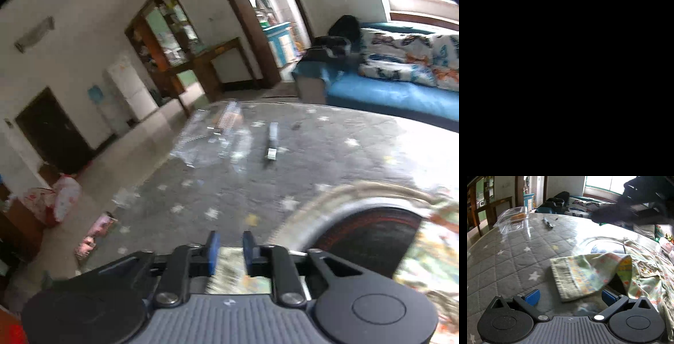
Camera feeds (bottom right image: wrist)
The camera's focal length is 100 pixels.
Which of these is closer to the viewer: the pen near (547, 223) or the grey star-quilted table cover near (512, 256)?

the grey star-quilted table cover

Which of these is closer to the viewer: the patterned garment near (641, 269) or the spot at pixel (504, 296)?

the spot at pixel (504, 296)

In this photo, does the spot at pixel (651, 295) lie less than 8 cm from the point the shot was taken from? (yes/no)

no

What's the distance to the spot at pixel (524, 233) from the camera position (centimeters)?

30.4 cm

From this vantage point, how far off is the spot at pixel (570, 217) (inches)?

18.3 in

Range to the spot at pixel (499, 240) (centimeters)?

26.5 cm

